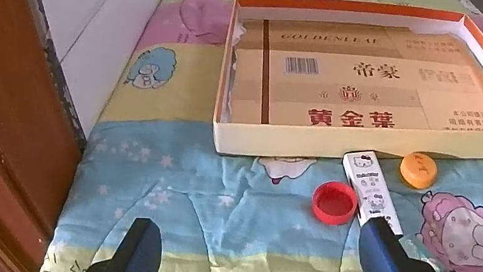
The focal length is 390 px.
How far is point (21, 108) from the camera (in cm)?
21.6
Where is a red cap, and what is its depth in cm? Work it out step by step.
Pixel: (334, 202)
Endpoints: (312, 203), (357, 203)
Size in pixels = 357 - 312 = 45 px
Actual size ≈ 3.2 cm
Depth = focal length × actual size / size in pixels = 390 × 3.2 / 45 = 27.7 cm
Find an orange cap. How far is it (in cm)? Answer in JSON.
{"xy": [418, 168], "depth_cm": 27.6}
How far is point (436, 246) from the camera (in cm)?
24.0
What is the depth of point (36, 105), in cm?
23.2
